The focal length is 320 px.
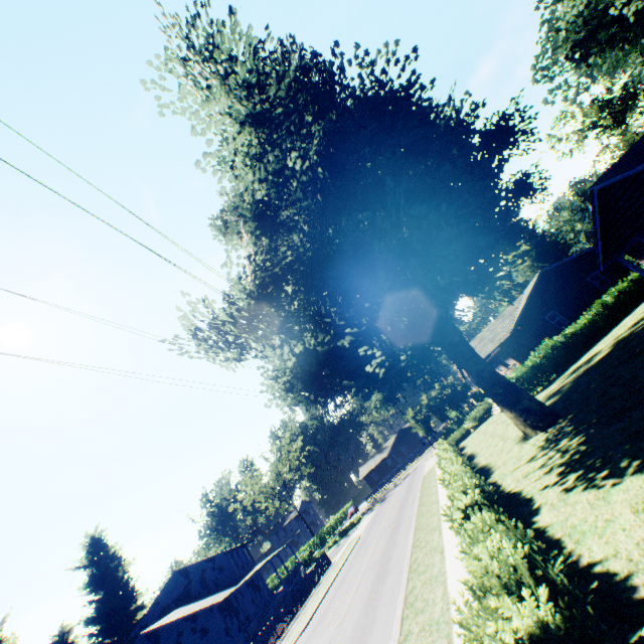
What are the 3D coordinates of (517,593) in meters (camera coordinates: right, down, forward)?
(3.03, 4.20, 4.99)

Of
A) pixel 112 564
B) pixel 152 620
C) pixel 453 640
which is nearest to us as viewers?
pixel 453 640

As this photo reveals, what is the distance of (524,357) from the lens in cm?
3391

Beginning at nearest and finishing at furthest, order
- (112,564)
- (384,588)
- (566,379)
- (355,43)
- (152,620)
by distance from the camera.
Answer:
(384,588) < (355,43) < (566,379) < (152,620) < (112,564)

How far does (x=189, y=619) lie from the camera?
89.6 ft

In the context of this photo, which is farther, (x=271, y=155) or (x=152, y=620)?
(x=152, y=620)

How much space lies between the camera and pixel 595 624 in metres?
4.77

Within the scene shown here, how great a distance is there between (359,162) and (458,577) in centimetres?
1611

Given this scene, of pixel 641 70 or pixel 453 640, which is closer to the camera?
pixel 453 640

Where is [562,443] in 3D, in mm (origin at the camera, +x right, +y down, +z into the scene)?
(9315, 4686, 12445)

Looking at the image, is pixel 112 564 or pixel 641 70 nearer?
pixel 641 70

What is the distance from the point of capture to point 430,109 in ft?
48.8

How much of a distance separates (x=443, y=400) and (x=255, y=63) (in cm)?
4639

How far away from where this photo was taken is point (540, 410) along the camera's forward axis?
1587 cm

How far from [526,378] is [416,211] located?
22529mm

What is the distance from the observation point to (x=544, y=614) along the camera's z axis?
4352 mm

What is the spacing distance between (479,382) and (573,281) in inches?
768

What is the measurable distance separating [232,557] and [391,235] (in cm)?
4468

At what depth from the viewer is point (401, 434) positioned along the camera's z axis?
245ft

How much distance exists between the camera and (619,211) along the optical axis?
12.4 meters

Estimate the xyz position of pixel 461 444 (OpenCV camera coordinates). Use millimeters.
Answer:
(14580, 12791, 33688)

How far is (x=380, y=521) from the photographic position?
3159 cm

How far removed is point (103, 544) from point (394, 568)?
57529 mm
